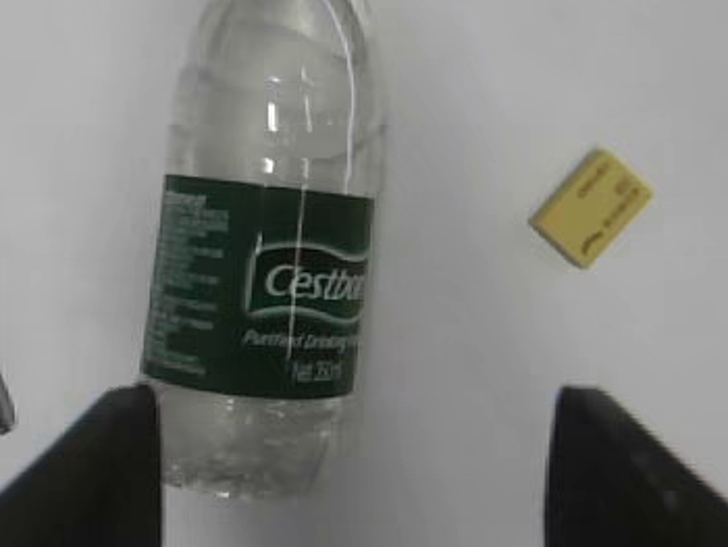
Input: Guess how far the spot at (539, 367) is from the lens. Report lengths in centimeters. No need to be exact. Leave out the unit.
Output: 32
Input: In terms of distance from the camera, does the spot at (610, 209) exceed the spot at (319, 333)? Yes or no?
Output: yes
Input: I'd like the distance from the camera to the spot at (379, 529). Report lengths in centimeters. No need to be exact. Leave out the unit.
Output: 32
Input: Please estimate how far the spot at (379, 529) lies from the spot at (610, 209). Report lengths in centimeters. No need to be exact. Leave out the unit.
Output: 12
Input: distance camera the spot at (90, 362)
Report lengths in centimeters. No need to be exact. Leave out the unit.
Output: 30
